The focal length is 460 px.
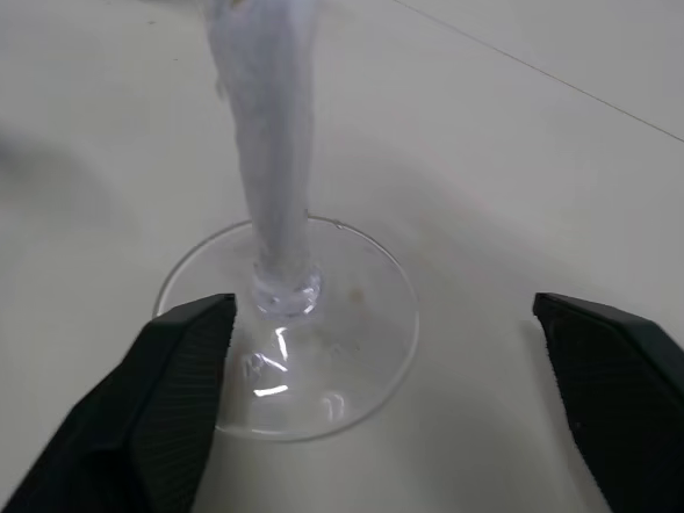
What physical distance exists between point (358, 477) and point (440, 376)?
0.032 meters

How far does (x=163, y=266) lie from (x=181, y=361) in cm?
7.0

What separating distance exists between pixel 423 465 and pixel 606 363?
0.148 feet

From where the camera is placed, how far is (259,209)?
84mm

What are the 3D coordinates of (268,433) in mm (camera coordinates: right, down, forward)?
(-17, 40, 103)

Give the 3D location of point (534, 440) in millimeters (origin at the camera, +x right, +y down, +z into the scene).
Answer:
(43, 41, 101)

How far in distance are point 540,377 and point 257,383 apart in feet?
0.227

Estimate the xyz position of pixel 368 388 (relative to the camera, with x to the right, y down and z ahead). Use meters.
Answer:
(0.006, 0.032, 0.111)

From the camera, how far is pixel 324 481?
97 millimetres

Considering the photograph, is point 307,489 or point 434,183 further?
point 434,183

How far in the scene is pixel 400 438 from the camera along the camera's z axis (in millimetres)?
103

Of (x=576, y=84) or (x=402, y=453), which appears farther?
(x=576, y=84)

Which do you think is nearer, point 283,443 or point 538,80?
point 283,443

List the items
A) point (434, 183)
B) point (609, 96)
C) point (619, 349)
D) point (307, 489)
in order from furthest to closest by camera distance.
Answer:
point (609, 96)
point (434, 183)
point (307, 489)
point (619, 349)

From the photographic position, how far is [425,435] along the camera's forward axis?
0.103 m

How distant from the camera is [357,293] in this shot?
12.8 centimetres

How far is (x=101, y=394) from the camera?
0.060 m

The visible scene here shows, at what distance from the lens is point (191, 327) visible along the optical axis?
0.074 metres

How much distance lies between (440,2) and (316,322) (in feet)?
0.810

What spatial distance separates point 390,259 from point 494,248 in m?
0.034

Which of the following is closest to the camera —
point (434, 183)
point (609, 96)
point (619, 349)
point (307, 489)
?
point (619, 349)

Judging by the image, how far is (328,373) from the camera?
113 millimetres

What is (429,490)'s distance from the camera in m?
0.096
